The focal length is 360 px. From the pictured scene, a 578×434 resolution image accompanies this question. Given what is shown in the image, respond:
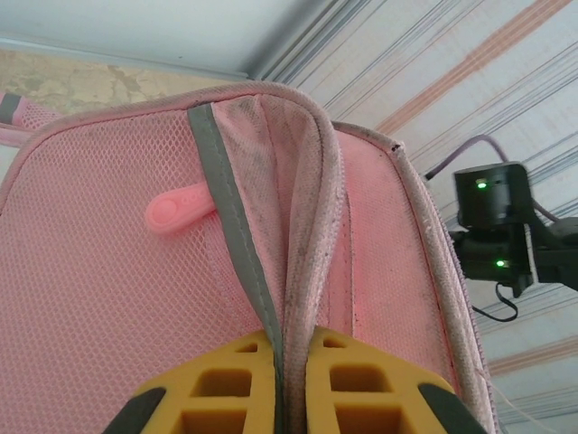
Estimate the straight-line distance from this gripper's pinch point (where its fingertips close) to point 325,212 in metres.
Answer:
0.037

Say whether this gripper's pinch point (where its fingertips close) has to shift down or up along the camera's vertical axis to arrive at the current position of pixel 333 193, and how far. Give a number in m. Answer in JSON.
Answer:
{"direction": "up", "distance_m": 0.040}

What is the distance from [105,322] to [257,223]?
0.064 meters

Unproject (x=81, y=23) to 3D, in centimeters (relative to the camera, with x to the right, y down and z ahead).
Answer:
(-28.0, -26.6, 48.0)

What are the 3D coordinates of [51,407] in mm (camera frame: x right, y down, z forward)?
(-74, 60, 111)

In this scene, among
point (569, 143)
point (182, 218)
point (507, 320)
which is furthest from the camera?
point (507, 320)

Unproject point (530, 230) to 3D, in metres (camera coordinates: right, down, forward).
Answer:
(0.230, 0.012, 0.330)

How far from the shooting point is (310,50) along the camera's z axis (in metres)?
0.746

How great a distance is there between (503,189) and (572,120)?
0.348 meters

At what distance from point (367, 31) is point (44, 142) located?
678 millimetres

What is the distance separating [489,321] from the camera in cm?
69.1

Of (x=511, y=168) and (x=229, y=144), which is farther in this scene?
(x=511, y=168)

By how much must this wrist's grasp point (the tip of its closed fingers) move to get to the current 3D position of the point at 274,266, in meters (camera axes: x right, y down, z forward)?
(-0.005, -0.021, 0.001)

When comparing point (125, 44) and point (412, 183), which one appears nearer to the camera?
point (412, 183)

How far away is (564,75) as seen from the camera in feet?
1.787

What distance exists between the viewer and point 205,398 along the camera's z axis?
0.060 m

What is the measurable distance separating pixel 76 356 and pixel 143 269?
0.036 meters

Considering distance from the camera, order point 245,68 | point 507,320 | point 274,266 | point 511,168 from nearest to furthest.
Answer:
1. point 274,266
2. point 511,168
3. point 507,320
4. point 245,68

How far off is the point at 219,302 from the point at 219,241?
0.019 metres

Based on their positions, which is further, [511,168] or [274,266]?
[511,168]

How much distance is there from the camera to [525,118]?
58.2cm

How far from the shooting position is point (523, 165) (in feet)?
1.111

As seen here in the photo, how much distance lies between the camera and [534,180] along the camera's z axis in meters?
0.596

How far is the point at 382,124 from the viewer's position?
2.313 ft

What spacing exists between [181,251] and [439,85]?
0.655 m

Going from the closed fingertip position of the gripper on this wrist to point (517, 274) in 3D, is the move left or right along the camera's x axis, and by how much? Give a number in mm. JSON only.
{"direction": "right", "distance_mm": 219}

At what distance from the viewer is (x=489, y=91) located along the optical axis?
60.0cm
